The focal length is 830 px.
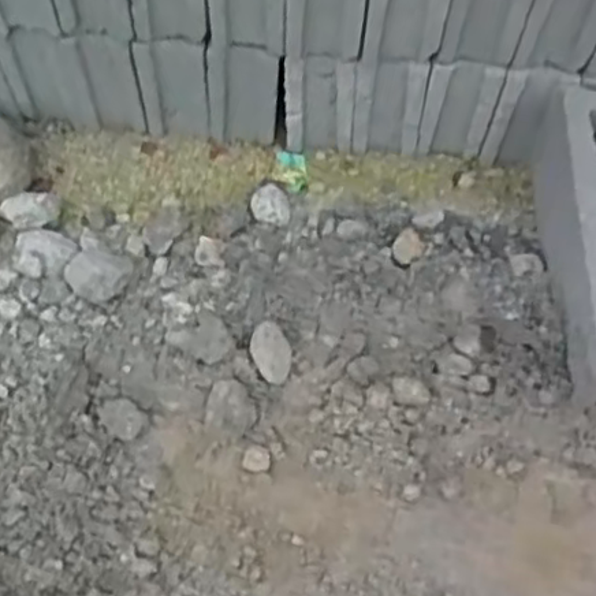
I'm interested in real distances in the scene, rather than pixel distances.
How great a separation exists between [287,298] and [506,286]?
0.293 meters

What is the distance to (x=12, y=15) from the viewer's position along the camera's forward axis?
3.506 ft

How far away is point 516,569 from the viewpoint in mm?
977

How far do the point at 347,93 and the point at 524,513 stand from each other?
0.588 m

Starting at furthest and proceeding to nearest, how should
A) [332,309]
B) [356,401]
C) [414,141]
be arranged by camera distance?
[414,141] → [332,309] → [356,401]

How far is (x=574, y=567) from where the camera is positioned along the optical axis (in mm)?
983

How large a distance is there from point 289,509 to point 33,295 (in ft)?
1.402

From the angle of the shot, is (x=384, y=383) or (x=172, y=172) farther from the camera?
(x=172, y=172)

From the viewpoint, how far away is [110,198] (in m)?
1.235

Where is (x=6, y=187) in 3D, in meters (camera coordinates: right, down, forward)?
(-0.414, -0.157, 1.173)

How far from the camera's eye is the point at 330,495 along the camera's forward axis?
101.4cm

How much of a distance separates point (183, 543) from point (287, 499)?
130mm

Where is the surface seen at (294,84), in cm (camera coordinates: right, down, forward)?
(-0.5, -29.6, 113.0)

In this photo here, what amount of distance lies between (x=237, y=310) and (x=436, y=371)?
0.266m

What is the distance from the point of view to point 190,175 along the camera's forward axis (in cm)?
123.5

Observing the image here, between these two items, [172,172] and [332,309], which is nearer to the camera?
[332,309]

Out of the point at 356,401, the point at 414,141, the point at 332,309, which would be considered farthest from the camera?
the point at 414,141

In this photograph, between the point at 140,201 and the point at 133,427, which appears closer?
the point at 133,427

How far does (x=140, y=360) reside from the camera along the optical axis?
104.2 centimetres

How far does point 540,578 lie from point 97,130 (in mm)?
860

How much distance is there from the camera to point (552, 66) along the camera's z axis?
1.078 m

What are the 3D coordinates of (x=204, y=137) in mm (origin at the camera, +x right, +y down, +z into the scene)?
(-142, -244, 1246)

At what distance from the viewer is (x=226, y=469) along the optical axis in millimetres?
1024
